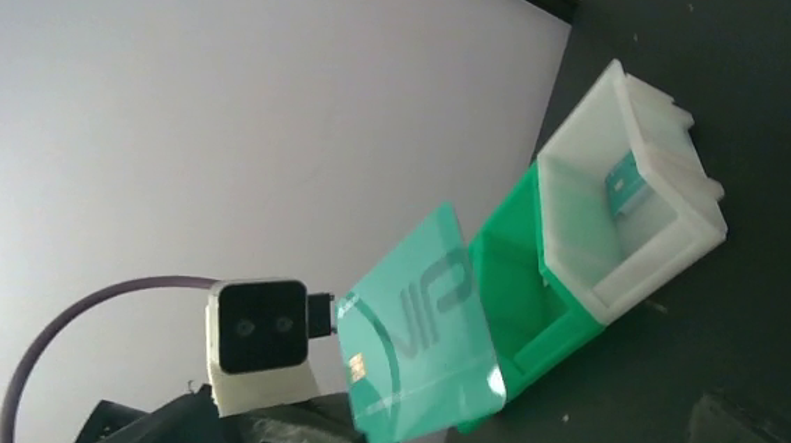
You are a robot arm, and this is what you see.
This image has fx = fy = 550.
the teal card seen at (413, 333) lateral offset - 1.2cm left
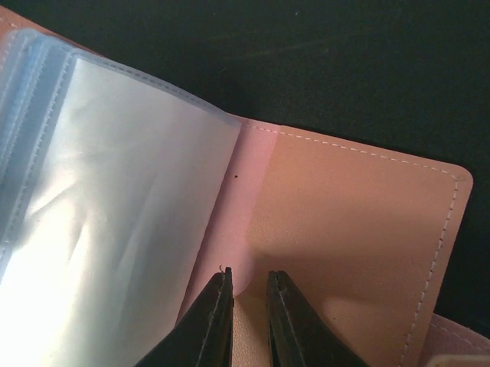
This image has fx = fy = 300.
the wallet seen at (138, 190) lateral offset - 3.4cm left
